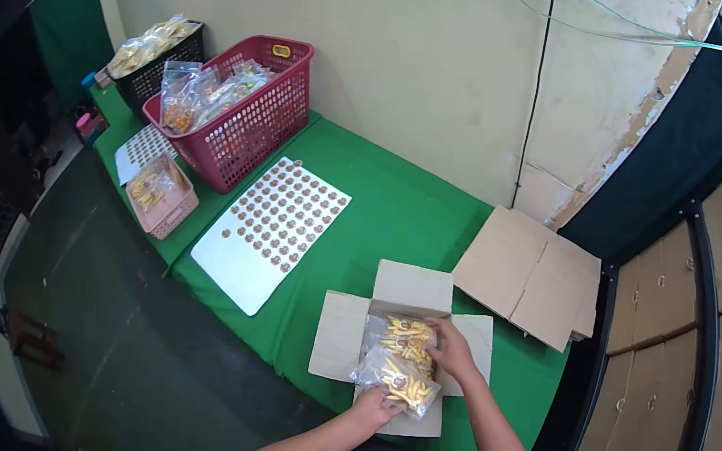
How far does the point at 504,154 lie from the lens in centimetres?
73.9

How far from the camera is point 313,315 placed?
2.440 feet

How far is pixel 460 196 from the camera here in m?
0.92

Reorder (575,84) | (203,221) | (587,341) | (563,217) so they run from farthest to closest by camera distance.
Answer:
(203,221) → (563,217) → (587,341) → (575,84)

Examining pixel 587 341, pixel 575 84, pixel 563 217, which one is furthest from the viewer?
pixel 563 217

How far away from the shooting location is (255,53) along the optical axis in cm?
98.7

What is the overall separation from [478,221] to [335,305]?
0.53 m

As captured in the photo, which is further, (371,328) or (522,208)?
(522,208)

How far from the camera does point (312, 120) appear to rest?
1084 mm

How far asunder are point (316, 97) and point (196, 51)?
0.79 m

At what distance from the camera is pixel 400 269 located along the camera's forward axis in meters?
0.69

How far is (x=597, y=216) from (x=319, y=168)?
35.96 inches

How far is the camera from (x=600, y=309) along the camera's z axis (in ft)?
2.08

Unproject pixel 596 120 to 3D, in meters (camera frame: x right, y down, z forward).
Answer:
(0.543, -0.243, 0.484)

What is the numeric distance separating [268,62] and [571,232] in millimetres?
1299

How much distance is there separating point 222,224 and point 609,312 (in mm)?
1219

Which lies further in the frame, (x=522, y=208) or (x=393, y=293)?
(x=522, y=208)

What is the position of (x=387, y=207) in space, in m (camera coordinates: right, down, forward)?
(0.083, -0.056, 0.900)

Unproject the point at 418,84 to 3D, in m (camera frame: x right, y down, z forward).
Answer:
(0.152, -0.396, 0.743)

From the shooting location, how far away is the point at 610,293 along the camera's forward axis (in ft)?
2.08

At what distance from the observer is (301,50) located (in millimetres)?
866

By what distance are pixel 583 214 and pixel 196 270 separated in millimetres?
1195

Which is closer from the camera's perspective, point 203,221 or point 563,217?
point 563,217
